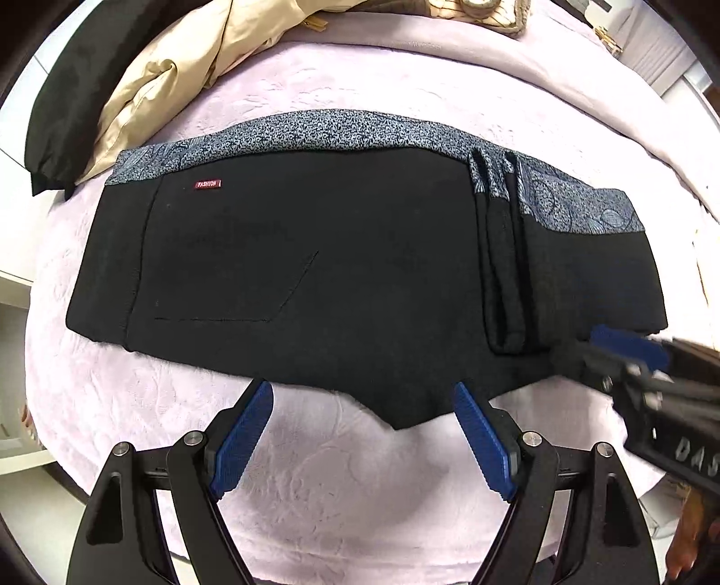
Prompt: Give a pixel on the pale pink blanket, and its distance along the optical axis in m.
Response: column 342, row 486, 0.142 m

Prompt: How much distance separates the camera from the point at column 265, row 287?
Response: about 0.170 m

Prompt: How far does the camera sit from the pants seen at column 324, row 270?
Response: about 0.172 m

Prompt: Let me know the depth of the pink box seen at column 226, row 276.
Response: not visible

